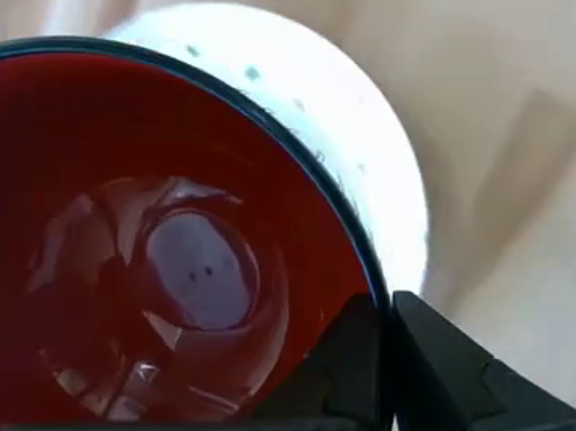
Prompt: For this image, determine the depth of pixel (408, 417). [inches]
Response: The depth is 3.3in.

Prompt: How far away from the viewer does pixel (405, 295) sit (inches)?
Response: 4.0in from the camera.

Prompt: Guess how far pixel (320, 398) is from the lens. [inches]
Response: That's 2.5in.

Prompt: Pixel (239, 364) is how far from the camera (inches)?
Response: The camera is 5.6in from pixel (239, 364).

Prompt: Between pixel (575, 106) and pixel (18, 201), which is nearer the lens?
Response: Pixel (18, 201).

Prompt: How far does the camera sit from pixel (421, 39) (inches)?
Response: Approximately 8.7in.

